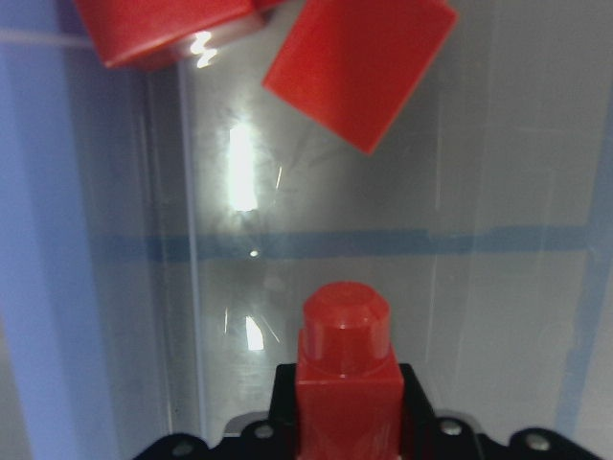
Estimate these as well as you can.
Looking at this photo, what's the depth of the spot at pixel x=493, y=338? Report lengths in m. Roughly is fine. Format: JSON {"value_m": 0.17}
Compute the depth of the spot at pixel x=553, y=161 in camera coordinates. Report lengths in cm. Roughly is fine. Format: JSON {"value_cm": 15}
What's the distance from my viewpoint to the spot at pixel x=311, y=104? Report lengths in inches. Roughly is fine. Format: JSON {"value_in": 4}
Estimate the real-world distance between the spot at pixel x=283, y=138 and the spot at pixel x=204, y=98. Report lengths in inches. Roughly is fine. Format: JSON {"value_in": 1}
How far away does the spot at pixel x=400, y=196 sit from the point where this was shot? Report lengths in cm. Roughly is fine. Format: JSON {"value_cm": 15}
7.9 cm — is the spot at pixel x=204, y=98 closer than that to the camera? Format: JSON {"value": false}
